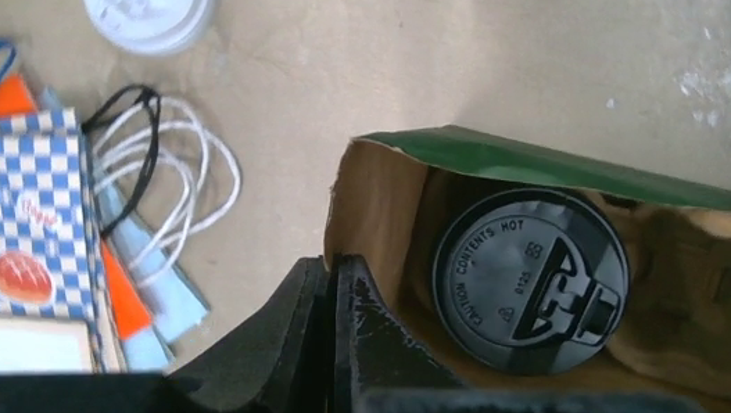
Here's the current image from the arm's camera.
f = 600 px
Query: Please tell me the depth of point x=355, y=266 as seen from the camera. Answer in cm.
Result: 13.3 cm
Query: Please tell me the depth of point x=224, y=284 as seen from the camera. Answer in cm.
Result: 43.3 cm
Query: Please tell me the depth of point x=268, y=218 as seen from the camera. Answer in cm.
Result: 41.9 cm
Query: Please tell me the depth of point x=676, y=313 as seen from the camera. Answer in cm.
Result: 35.5 cm
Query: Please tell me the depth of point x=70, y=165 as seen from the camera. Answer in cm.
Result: 39.8 cm
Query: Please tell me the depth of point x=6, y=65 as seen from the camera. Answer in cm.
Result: 41.5 cm
